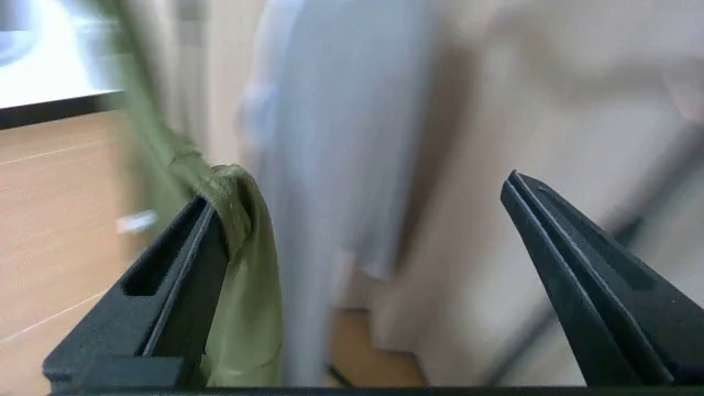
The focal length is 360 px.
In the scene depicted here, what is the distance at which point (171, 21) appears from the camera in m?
0.876

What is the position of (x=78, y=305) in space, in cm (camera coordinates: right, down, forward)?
(-74.4, 29.9, 96.9)

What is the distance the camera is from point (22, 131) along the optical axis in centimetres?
145.0

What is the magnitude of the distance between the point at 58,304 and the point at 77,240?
226mm

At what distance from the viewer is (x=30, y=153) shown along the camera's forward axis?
1366 millimetres

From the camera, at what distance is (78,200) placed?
1.230 metres

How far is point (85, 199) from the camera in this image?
48.59 inches

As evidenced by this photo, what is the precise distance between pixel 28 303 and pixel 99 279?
0.169 meters

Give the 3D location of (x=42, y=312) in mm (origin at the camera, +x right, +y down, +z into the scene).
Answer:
(-820, 311, 940)

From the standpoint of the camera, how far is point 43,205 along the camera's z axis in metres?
1.196

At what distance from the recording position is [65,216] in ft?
3.852

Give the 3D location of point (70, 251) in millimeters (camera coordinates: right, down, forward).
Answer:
(-856, 168, 1085)

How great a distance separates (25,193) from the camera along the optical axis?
122.6 cm

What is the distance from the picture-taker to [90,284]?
1.017 meters
